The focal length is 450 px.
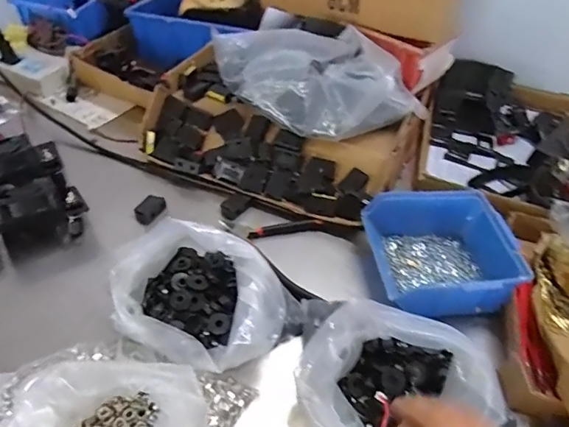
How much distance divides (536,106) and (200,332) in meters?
0.663

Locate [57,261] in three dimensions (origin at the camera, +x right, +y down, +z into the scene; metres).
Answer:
(-0.255, 0.054, 0.506)

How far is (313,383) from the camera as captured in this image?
0.341 metres

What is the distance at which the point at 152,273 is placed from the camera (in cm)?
40.8

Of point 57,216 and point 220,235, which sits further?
point 57,216

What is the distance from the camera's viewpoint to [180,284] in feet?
1.381

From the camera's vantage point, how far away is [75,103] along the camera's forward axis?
2.222 feet

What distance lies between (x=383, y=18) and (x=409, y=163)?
215 millimetres

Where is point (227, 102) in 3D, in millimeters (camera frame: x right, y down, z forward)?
(-76, -147, 596)

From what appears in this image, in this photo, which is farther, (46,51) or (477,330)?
(46,51)

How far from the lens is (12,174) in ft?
1.693

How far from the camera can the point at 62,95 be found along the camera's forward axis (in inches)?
26.93

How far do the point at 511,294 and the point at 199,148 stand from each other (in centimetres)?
39.6

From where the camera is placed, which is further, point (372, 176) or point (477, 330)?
point (372, 176)

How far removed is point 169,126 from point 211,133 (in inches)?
2.26

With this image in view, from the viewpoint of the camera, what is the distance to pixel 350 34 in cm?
51.9

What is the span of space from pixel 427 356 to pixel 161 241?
0.823 feet

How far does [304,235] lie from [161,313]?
0.189m

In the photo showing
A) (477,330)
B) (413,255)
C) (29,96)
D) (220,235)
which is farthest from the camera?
(29,96)

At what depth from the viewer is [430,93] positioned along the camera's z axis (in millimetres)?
697

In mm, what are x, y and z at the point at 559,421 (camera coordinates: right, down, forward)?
(224, 170, 368)

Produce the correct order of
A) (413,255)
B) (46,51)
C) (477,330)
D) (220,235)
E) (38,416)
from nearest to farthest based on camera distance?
(38,416)
(220,235)
(477,330)
(413,255)
(46,51)

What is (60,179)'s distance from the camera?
54.6cm
